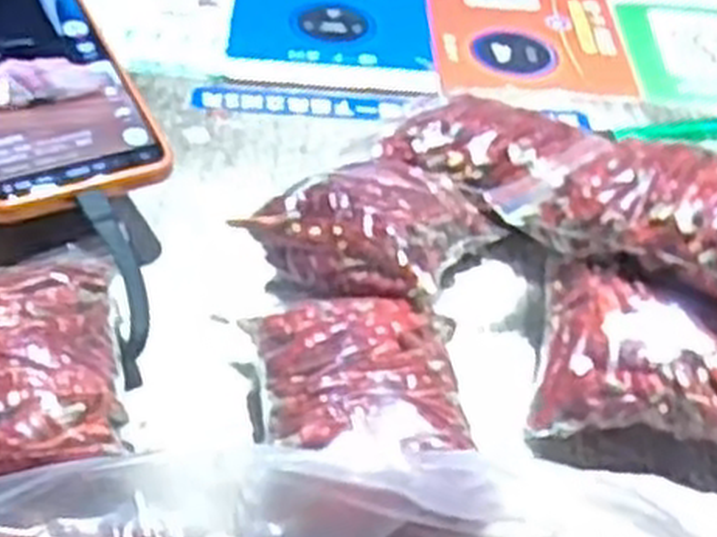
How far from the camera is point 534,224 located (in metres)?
0.428

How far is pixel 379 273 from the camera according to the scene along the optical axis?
1.340 ft

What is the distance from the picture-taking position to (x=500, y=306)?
1.551 ft

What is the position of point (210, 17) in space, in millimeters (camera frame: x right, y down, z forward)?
(-87, -147, 628)

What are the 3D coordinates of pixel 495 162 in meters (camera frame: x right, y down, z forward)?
(0.062, -0.048, 0.482)

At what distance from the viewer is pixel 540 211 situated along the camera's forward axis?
426mm

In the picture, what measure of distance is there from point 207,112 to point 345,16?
0.415 feet

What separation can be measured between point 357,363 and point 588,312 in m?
0.096

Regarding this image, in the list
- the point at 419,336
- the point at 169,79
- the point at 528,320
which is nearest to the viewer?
the point at 419,336

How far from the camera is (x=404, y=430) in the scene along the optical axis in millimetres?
357

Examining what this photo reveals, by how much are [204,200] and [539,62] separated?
0.234m

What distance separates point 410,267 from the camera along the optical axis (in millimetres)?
402

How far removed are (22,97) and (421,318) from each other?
0.199 m

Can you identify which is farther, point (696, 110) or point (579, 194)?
point (696, 110)

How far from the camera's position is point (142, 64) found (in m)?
0.586

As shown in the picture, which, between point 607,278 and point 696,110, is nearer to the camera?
point 607,278

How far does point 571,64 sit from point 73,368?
1.248 feet

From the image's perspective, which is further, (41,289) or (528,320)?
(528,320)

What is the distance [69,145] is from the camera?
440 millimetres

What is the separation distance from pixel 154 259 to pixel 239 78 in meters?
0.150

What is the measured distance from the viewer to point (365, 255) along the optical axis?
1.349 ft

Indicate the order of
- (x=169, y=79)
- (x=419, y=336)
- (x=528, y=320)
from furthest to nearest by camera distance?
(x=169, y=79), (x=528, y=320), (x=419, y=336)

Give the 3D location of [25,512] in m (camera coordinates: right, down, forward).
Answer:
(-0.093, 0.069, 0.296)
